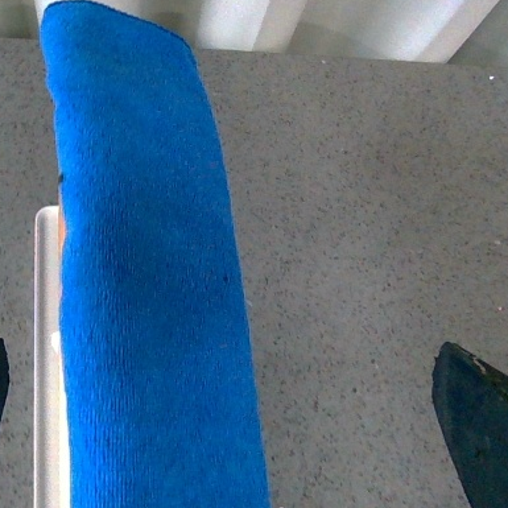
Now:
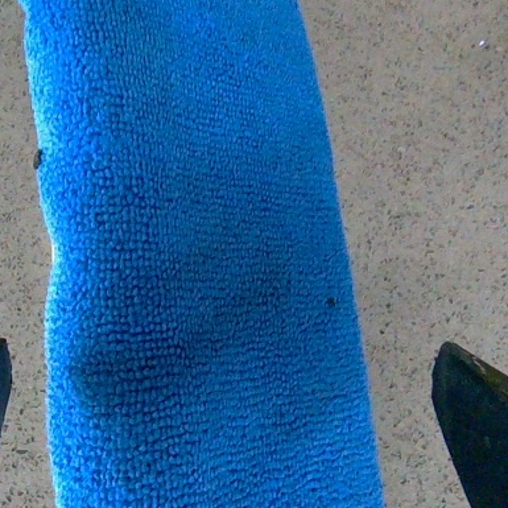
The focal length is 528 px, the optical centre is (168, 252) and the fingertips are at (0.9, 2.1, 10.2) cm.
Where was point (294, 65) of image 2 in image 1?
[208, 145]
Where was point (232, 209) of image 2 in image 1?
[168, 216]
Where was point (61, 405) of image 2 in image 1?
[70, 303]
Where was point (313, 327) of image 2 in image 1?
[214, 291]
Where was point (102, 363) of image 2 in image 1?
[95, 279]
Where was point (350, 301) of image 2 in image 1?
[238, 284]
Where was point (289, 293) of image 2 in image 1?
[202, 263]
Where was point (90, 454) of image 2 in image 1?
[86, 329]
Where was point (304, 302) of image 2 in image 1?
[209, 275]
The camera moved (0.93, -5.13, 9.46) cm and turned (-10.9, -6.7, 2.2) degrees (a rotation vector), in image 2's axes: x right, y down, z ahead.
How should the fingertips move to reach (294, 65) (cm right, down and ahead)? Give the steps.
In image 1: (208, 145)
Lens distortion: small
Corrected for the turn = (208, 145) rotated by (10.9, 6.7, -2.2) degrees = (269, 29)
Shift in y = 29 − 65 = -36 px
Pixels from centre = 29 − 252 = -223 px
Depth = (focal length × move down − pixels from centre × move ahead) / shift = (528 × (-5.13) − (-223) × 9.46) / (-36) = (-2708.64 − (-2109.58)) / (-36) = -599.06 / (-36) = 16.6 cm
Right of the camera = (x − centre x) × depth / focal length = (294 − 168) × 16.6 / 528 = 4.0 cm
Down from the camera = (y − centre y) × depth / focal length = (65 − 252) × 16.6 / 528 = -5.9 cm
Offset = (right, down, depth) − fingertips = (4.0, -5.9, 16.6) − (0.9, 2.1, 10.2) = (3.1, -8.0, 6.4) cm
Between the fingers? no
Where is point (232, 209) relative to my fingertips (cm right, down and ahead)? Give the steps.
In image 1: (168, 216)
Lens distortion: small
Corrected for the turn = (168, 216) rotated by (10.9, 6.7, -2.2) degrees = (228, 111)
Shift in y = 111 − 209 = -98 px
Pixels from centre = 111 − 252 = -141 px
Depth = (focal length × move down − pixels from centre × move ahead) / shift = (528 × (-5.13) − (-141) × 9.46) / (-98) = (-2708.64 − (-1333.86)) / (-98) = -1374.78 / (-98) = 14.0 cm
Right of the camera = (x − centre x) × depth / focal length = (232 − 168) × 14.0 / 528 = 1.7 cm
Down from the camera = (y − centre y) × depth / focal length = (209 − 252) × 14.0 / 528 = -1.1 cm
Offset = (right, down, depth) − fingertips = (1.7, -1.1, 14.0) − (0.9, 2.1, 10.2) = (0.8, -3.2, 3.8) cm
Between the fingers? no
